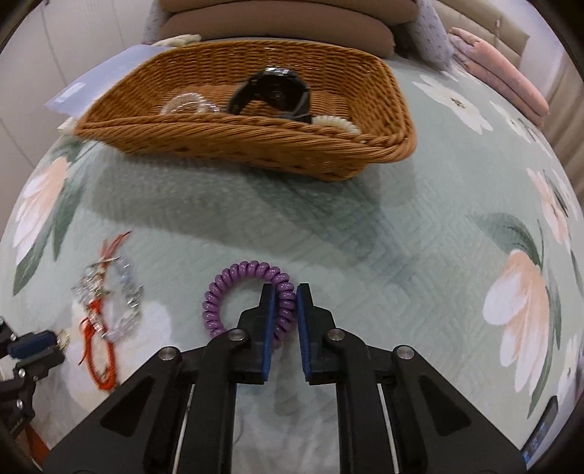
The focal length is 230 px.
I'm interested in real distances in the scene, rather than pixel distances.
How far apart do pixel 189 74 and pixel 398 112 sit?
26.1 cm

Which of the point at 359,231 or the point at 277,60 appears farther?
the point at 277,60

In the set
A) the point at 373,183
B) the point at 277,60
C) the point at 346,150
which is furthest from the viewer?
the point at 277,60

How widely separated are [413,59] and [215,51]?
560 mm

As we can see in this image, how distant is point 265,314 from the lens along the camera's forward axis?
0.306ft

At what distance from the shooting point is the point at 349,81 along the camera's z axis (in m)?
0.20

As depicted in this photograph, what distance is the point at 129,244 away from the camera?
14.2cm

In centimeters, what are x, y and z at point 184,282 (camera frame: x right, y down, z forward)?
(-6.4, 3.1, 13.2)

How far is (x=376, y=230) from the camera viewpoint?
0.500 feet

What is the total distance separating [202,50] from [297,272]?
28.6 centimetres

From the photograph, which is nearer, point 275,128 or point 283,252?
point 275,128

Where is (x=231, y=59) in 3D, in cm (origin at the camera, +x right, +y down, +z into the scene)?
(-6.4, -21.1, 20.8)

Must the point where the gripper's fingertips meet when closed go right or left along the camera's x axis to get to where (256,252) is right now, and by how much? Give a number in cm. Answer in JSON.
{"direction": "left", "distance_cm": 1.9}

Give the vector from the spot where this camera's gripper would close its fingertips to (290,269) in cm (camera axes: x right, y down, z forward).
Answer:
(0.3, -1.5, 0.9)

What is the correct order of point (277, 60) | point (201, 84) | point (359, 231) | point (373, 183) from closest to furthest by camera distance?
point (359, 231) → point (373, 183) → point (277, 60) → point (201, 84)

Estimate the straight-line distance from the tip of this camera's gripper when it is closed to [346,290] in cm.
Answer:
3.8

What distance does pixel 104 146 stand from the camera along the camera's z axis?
0.20m

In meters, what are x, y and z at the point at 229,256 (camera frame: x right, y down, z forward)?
(-0.035, 0.014, 0.141)

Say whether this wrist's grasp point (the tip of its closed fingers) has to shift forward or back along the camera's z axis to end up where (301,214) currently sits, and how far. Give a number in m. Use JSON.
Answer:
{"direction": "forward", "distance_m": 0.027}

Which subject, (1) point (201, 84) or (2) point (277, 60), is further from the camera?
(1) point (201, 84)

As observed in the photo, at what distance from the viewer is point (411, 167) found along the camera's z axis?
7.26 inches

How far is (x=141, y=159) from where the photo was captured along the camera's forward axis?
18.2 centimetres

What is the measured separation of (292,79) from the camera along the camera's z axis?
144 mm

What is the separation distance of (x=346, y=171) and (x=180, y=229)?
12.3 cm

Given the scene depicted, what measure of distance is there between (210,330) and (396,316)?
11.5cm

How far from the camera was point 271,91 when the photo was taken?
0.523 ft

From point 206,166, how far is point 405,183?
172mm
